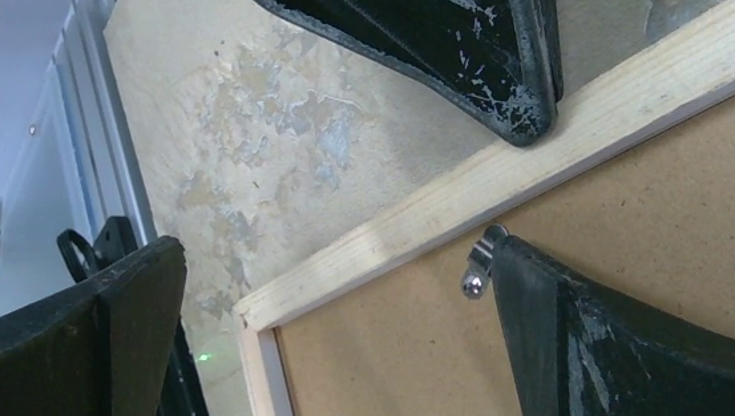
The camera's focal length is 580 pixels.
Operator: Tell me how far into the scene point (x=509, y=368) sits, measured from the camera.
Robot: Approx. 15.6 centimetres.
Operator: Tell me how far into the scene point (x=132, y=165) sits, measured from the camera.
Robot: Approx. 36.1 centimetres.
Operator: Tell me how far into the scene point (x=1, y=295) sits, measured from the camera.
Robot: Approx. 56.0 centimetres.
